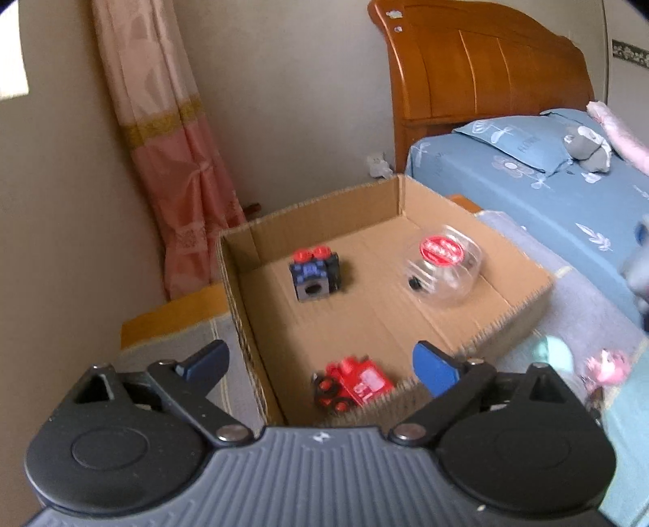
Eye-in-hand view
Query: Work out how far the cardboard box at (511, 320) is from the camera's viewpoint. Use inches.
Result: About 7.3 in
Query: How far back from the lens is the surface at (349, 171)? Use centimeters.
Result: About 122.3 cm
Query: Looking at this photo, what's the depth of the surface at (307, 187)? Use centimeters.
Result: About 120.3 cm
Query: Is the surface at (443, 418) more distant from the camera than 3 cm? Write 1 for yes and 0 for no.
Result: 1
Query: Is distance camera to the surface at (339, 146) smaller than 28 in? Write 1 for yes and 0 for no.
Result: 0
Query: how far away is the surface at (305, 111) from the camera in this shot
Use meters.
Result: About 1.012 m
